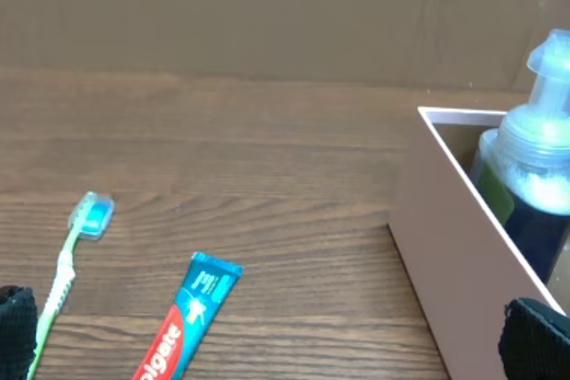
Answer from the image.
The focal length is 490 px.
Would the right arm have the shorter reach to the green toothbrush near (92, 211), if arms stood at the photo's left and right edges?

no

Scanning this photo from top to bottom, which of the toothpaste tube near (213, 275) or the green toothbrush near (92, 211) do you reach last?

the toothpaste tube

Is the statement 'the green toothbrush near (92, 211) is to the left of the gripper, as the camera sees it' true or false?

true

